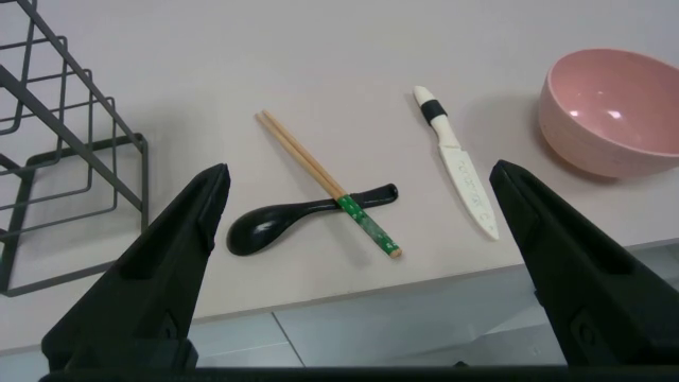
[request] Which lies at a shorter distance from the camera: the spoon located at 261,227 or the point at 30,192? Reply in plain English.
[reply] Of the two, the spoon located at 261,227 and the point at 30,192, the one nearest the camera is the spoon located at 261,227.
[request] What's the spatial distance between the bowl located at 614,111 and the spoon located at 261,227 in mm? Roughly is fine. Reply in plain English.
[reply] The distance separating the bowl located at 614,111 and the spoon located at 261,227 is roughly 401 mm.
[request] The point at 97,304 to the point at 144,77, how far in mm? Roughly is fine. Reply in plain English.
[reply] The direct distance between the point at 97,304 and the point at 144,77 works out to 468 mm.
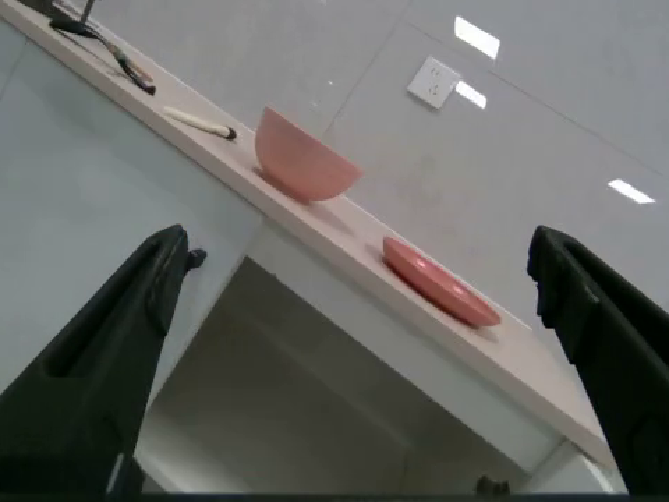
[request] Which lies at a shorter distance from the camera: the bowl located at 304,161 or the point at 361,36? Reply in plain English.
[reply] Of the two, the bowl located at 304,161 and the point at 361,36, the one nearest the camera is the bowl located at 304,161.
[request] What's the spatial distance between the point at 361,36 and the bowl located at 304,161 in mm? Roughly is fine. Reply in plain English.
[reply] The distance separating the point at 361,36 and the bowl located at 304,161 is roughly 660 mm.
[request] The point at 78,264 to the point at 176,382, how far in mm? Roughly is fine. Reply in plain English.
[reply] The direct distance between the point at 78,264 and the point at 176,382 works out to 268 mm.
